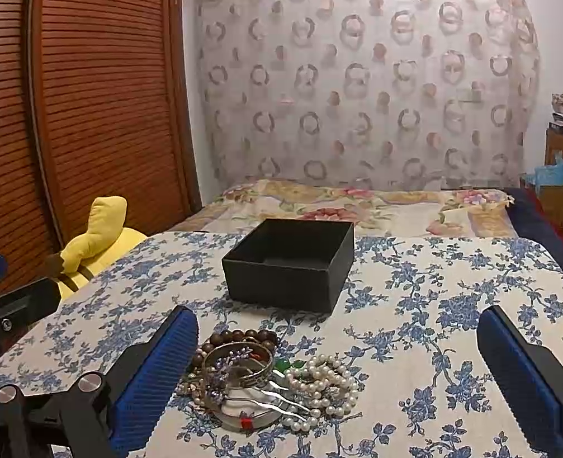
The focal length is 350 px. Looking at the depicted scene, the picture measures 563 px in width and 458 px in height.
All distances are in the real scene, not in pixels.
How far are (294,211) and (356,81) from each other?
108.3 centimetres

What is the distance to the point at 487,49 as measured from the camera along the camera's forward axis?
1.630 meters

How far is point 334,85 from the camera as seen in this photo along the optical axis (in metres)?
2.051

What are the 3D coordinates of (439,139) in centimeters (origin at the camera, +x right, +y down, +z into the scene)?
(99.3, -57.1, 197.1)

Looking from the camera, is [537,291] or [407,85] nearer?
[537,291]

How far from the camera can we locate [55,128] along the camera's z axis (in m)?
0.828

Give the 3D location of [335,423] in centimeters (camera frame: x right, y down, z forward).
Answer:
(3.6, 15.1, 23.6)

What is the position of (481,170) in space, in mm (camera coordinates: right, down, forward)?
(1280, -378, 1938)

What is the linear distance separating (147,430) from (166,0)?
159.8 cm

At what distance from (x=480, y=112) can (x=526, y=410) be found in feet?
7.323

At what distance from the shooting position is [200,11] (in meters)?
2.082

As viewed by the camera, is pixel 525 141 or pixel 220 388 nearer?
pixel 220 388

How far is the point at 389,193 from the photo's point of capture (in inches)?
59.50

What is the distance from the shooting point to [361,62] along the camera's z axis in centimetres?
194.3

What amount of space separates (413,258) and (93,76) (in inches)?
43.36

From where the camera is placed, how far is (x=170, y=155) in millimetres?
1428

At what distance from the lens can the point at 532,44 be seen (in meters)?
1.501

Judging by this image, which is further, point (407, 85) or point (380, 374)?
point (407, 85)

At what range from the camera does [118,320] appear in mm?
396

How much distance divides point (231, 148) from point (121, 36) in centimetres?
142.4

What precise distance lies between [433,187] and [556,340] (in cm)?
203.1

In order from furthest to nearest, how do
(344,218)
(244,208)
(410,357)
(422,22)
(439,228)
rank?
(422,22) → (244,208) → (344,218) → (439,228) → (410,357)

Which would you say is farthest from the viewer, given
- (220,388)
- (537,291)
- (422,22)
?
(422,22)
